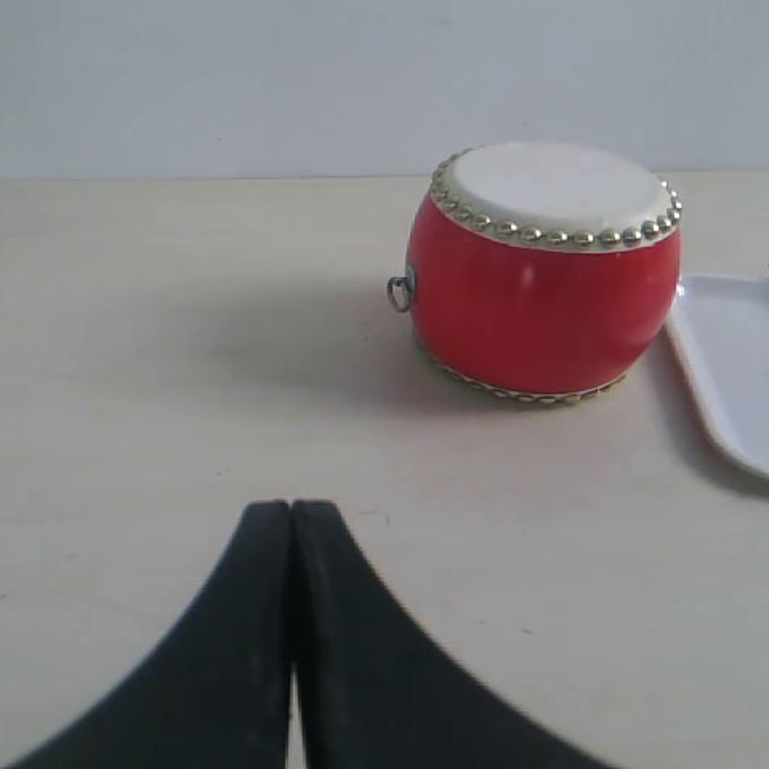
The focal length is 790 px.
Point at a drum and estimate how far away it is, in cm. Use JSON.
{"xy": [535, 289], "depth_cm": 37.4}
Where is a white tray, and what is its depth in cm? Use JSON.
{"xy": [731, 327], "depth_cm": 47.2}
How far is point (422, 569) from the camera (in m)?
0.330
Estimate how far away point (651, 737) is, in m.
0.273
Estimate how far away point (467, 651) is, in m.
0.299
